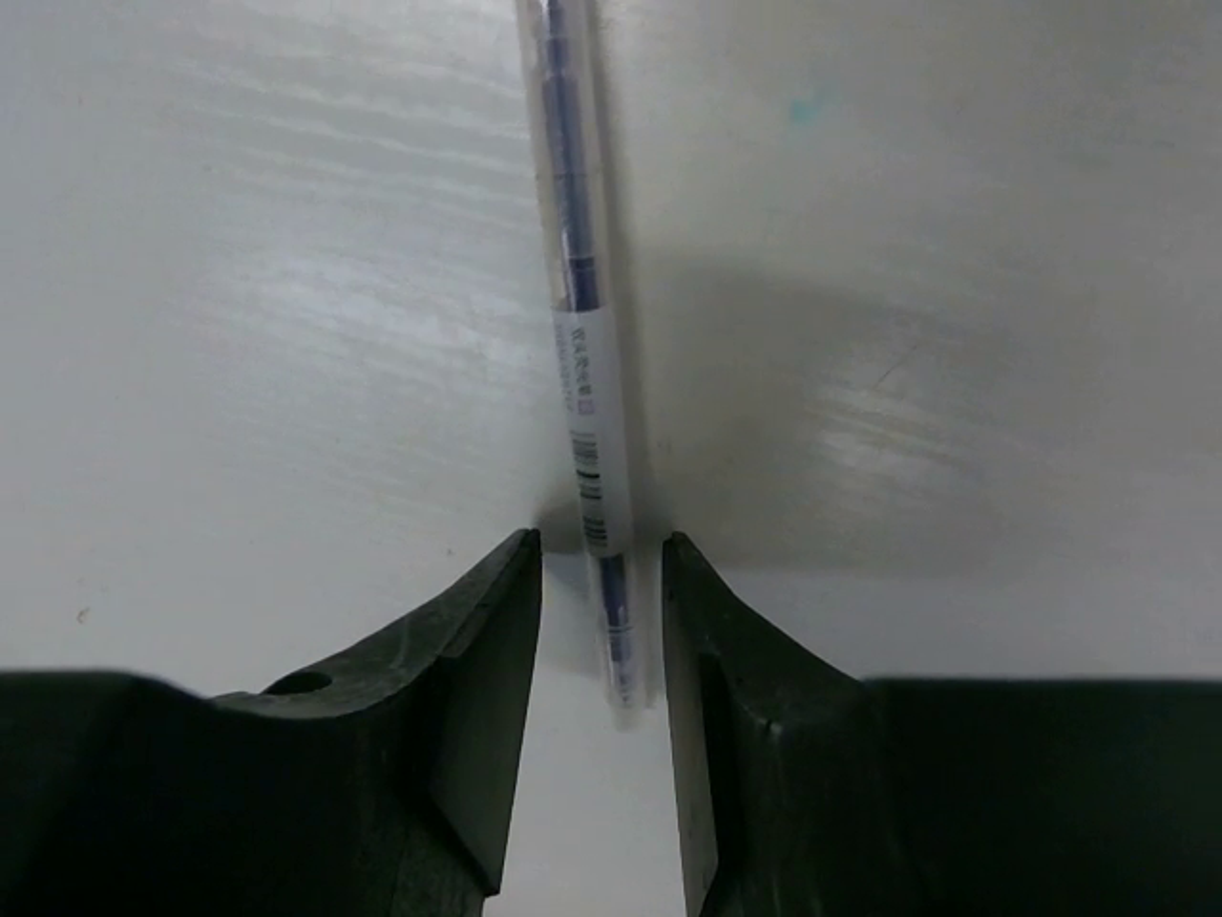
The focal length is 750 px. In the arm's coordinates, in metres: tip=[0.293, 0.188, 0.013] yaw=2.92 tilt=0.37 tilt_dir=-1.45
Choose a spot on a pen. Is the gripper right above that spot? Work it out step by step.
Pen: at (554, 29)
Where the gripper would land: (598, 549)
Error right in the picture ≈ -0.003 m
Error up in the picture ≈ 0.091 m
Picture right, in the arm's axes = (cos(yaw), sin(yaw)) = (cos(2.92), sin(2.92)) = (-0.976, 0.220)
Picture up, in the arm's axes = (-sin(yaw), cos(yaw)) = (-0.220, -0.976)
Move = error right · picture right + error up · picture up = -0.003 · (-0.976, 0.220) + 0.091 · (-0.220, -0.976) = (-0.017, -0.089) m
New position = tip + move = (0.293, 0.188) + (-0.017, -0.089) = (0.276, 0.099) m
Length of the move = √((-0.017)² + (-0.089)²) = 0.091 m
Lined up (within 0.02 m)? 0.091 ≥ 0.02, so no
